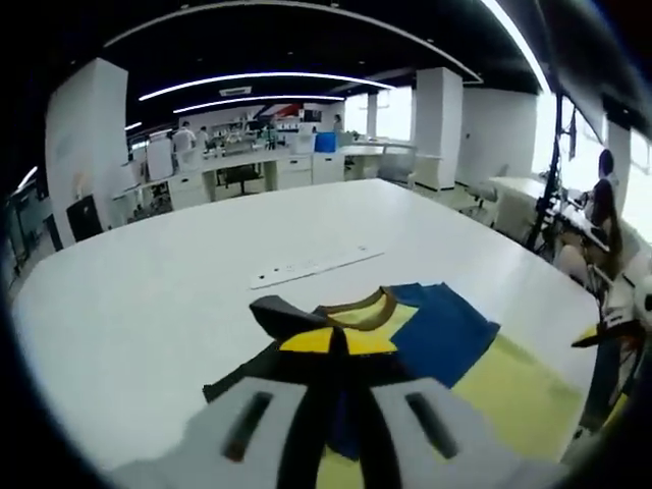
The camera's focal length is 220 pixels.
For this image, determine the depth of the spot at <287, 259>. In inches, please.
17.8 inches

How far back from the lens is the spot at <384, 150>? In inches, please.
99.8 inches

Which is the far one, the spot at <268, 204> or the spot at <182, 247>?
the spot at <268, 204>

